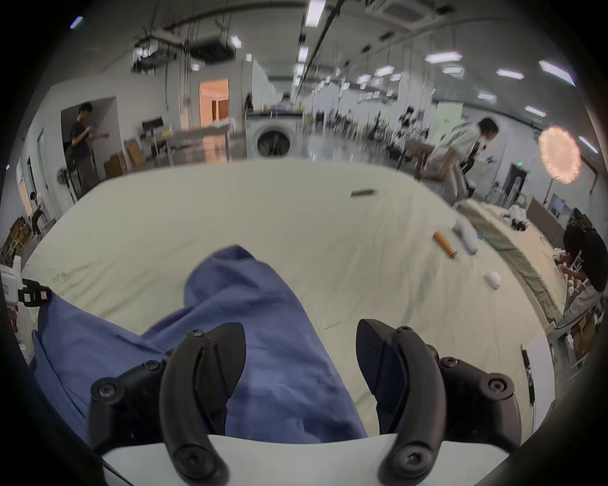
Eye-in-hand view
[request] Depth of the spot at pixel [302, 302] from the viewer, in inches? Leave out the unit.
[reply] 8.8
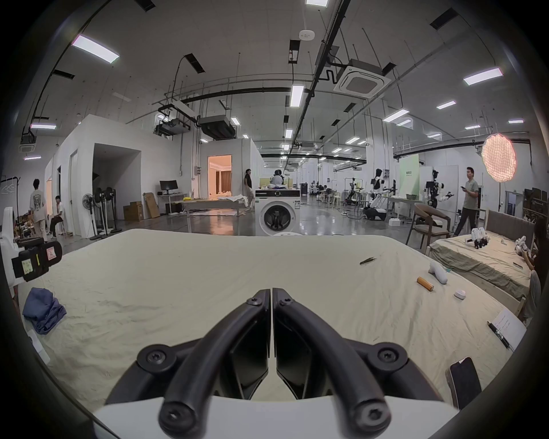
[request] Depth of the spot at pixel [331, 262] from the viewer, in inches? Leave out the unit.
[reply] 24.8
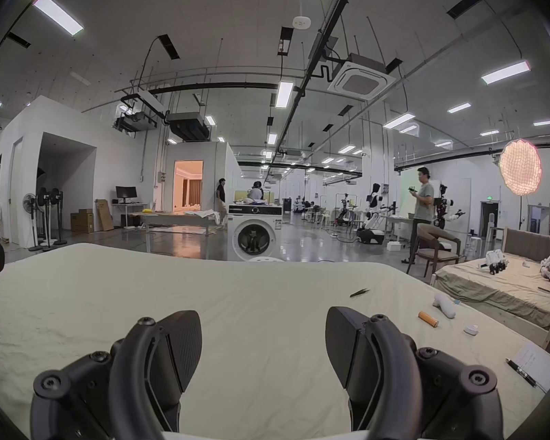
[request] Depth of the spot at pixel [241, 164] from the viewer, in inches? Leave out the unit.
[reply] 308.9
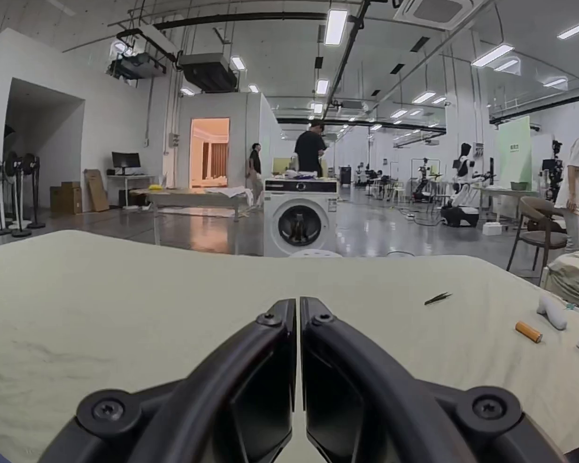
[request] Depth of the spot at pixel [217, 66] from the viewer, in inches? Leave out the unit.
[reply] 200.8
